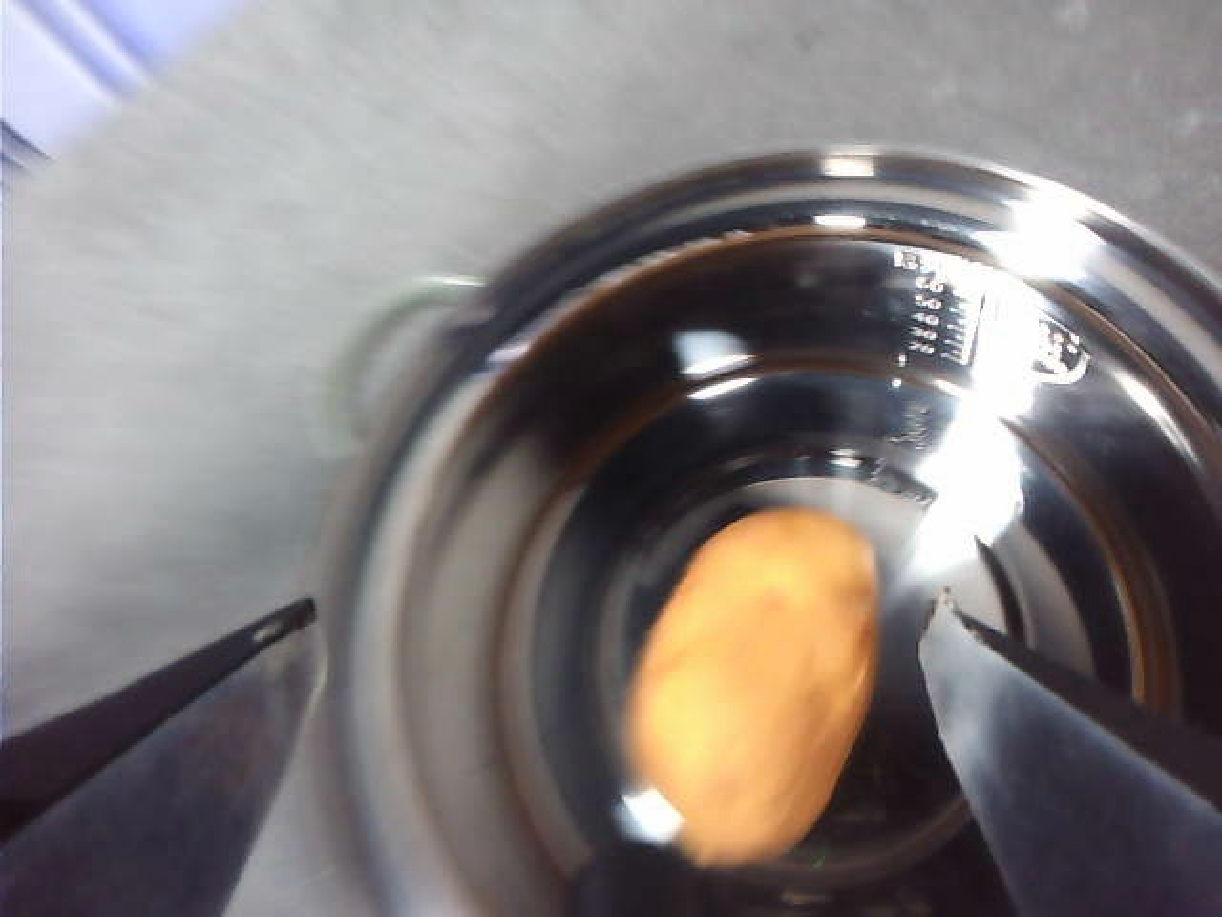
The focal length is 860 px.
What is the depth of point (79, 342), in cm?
46.4
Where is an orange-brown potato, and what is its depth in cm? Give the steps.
Position in the image: (749, 698)
Edge pixels: (691, 854), (815, 513)
Span in pixels = √((815 - 691)² + (854 - 513)²) = 363 px
True span ≈ 9.3 cm
Depth = focal length × true span / span in pixels = 860 × 9.3 / 363 = 22.0 cm
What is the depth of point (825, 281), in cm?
24.4
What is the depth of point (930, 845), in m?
0.252
